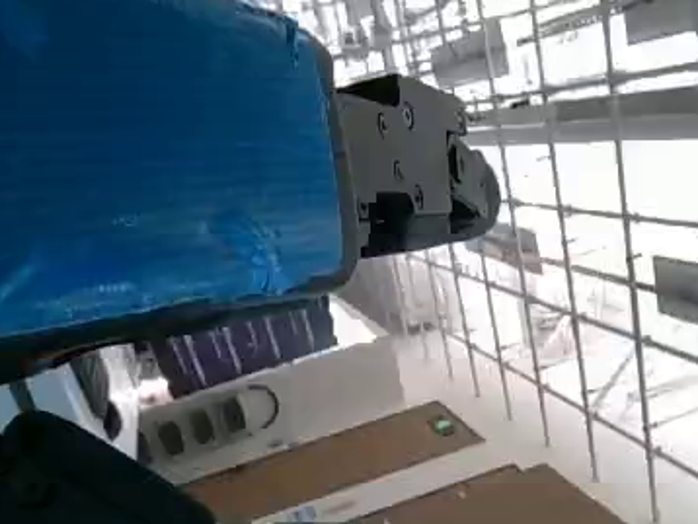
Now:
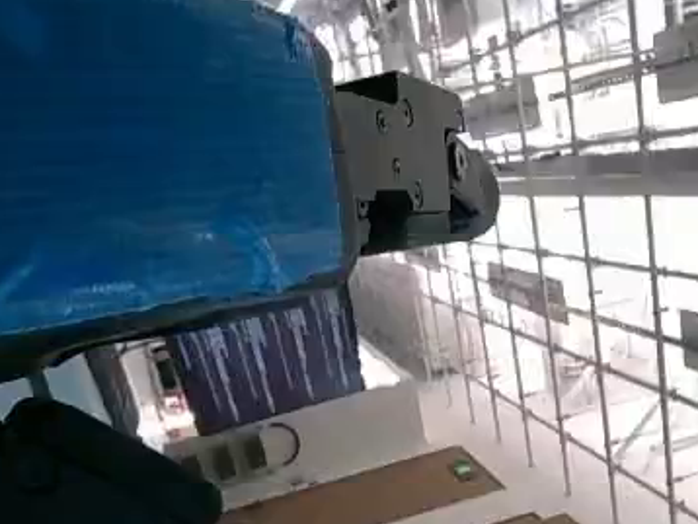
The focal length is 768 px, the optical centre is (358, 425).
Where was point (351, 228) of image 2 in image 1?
on the gripper
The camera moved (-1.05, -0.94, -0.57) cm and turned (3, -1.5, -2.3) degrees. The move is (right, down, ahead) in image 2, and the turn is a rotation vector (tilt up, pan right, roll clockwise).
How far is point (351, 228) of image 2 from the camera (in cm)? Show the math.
Same point in image 1: it moves with the camera, so can't triangulate
Depth by eye: about 7.5 cm
